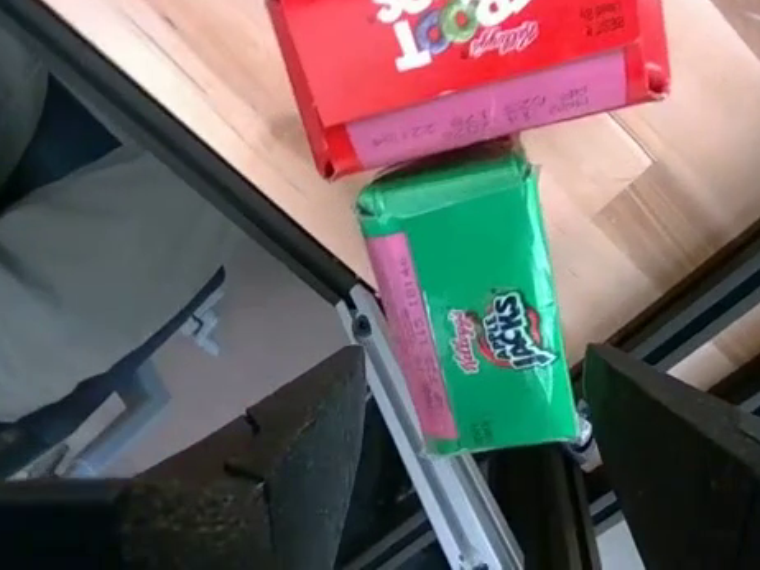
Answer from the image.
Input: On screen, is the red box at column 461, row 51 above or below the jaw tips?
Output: Above.
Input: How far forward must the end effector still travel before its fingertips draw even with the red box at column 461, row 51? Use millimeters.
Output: Approx. 11 millimeters.
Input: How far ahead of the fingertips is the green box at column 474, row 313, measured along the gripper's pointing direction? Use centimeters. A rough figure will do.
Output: Approx. 2 centimeters.
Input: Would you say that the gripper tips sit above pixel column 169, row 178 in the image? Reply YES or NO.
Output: NO.
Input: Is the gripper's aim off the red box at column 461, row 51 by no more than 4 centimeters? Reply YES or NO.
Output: NO.
